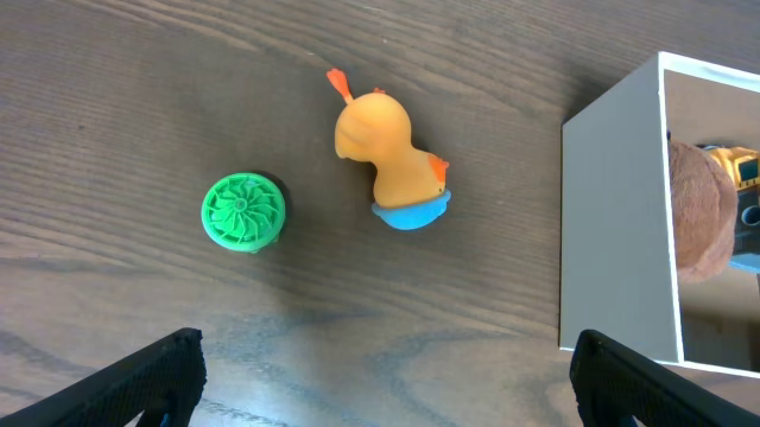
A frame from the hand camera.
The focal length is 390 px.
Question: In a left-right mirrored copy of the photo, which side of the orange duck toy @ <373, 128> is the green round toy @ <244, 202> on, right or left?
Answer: right

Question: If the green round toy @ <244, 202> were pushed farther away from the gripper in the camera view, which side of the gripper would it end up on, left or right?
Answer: left

